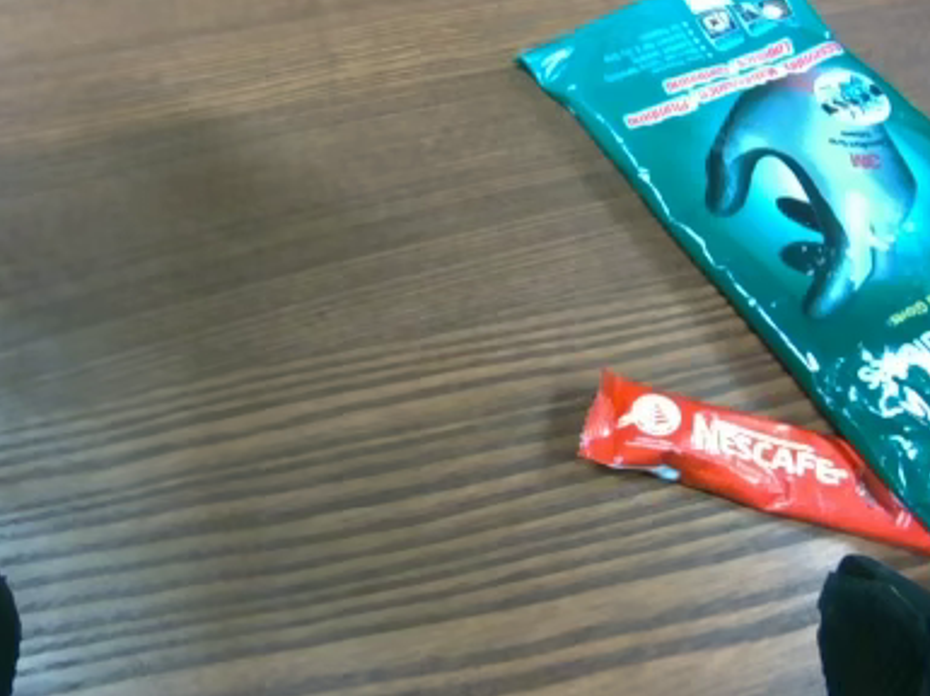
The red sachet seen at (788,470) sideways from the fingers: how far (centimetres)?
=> Right by 11.5 centimetres
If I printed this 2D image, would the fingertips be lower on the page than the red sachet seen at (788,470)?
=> Yes
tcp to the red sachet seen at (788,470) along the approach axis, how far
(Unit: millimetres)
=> Roughly 129 millimetres
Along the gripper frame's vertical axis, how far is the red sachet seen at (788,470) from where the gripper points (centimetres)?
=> Down by 7.6 centimetres
